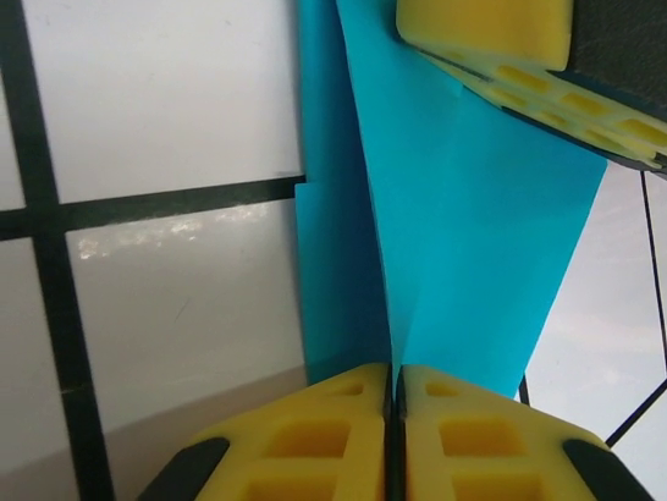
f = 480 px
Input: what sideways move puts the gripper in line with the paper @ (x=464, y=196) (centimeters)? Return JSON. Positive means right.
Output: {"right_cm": 1.7}
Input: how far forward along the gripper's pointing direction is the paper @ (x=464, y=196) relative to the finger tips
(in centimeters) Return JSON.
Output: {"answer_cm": 3.6}
